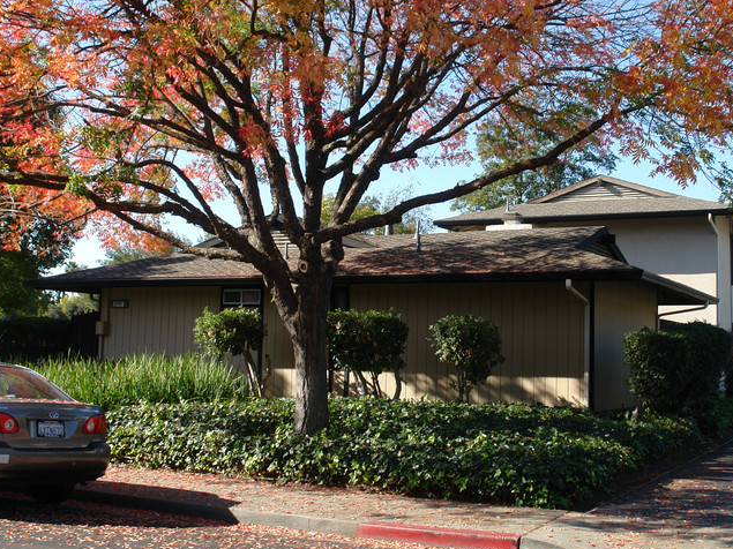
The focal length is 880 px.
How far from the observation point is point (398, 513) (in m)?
9.15

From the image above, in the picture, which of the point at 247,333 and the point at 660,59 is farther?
the point at 247,333

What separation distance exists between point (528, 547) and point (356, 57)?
25.9 ft

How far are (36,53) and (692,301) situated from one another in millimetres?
16095

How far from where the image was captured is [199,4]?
10109 mm

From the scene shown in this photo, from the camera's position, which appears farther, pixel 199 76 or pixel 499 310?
pixel 499 310

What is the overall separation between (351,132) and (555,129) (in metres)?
2.83

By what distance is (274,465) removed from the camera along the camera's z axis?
11.1m

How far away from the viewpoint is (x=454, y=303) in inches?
672

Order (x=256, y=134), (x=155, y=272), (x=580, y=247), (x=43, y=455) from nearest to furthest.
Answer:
(x=43, y=455), (x=256, y=134), (x=580, y=247), (x=155, y=272)

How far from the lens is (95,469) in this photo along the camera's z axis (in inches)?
371

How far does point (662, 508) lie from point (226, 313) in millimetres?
9885

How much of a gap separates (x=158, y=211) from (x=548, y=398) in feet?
27.9

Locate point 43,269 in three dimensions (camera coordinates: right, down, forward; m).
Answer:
(-13.70, -0.23, 37.85)

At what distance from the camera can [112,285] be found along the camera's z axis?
64.6ft

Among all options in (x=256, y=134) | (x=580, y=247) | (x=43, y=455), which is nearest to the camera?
(x=43, y=455)

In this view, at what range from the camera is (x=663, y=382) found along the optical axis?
583 inches

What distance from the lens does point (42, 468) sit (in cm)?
887

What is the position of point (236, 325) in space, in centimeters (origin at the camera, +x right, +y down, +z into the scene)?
(-252, 99, 1723)

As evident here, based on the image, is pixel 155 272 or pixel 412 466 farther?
pixel 155 272

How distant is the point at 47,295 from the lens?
48682 millimetres

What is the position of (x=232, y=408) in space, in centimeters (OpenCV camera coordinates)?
(-190, 191, 1269)

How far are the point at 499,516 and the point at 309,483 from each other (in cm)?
271
